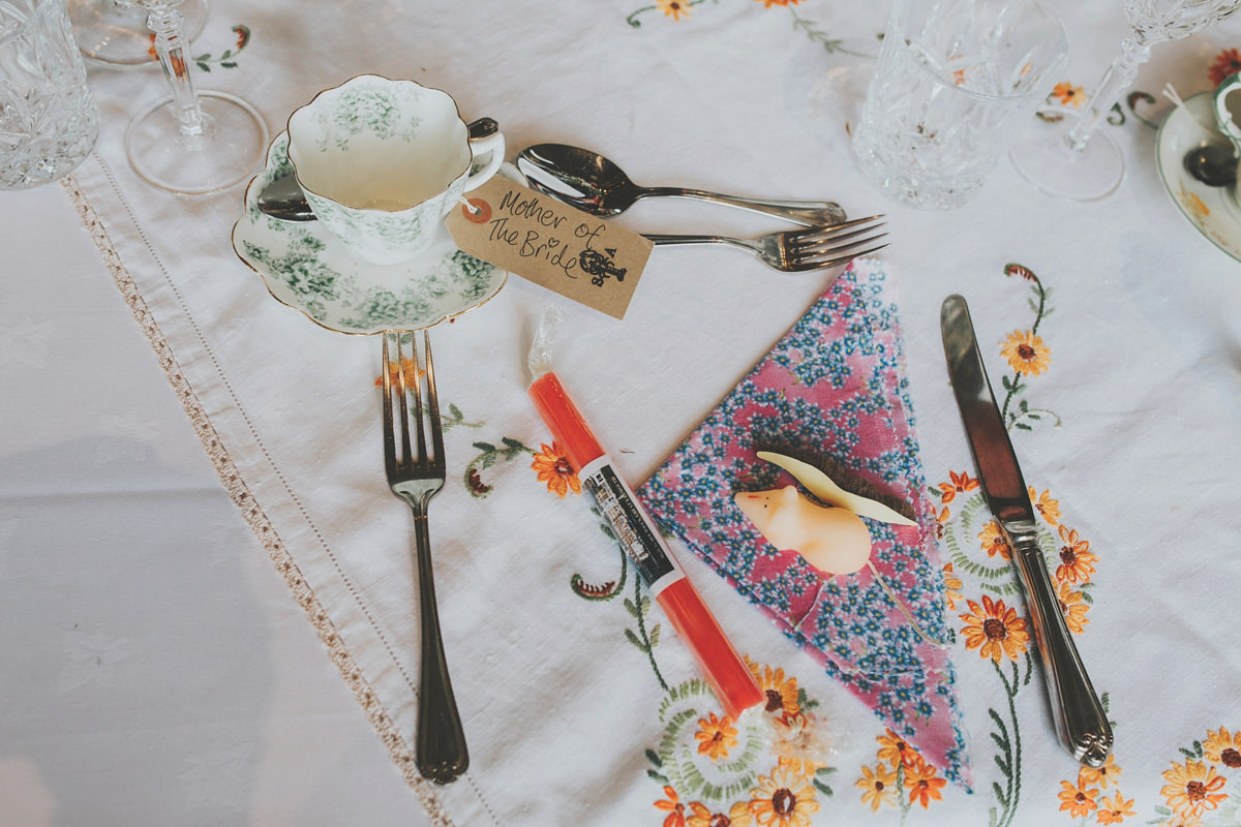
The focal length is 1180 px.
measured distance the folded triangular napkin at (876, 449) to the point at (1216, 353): 21.1 cm
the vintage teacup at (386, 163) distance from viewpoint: 57.7 cm
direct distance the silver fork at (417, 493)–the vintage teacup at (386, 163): 16.6 cm
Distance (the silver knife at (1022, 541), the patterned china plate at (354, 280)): 33.8 cm
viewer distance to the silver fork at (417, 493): 53.3 cm
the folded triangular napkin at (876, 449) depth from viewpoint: 56.7 cm
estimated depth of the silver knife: 55.2 cm
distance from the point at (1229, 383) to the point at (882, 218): 20.0 cm
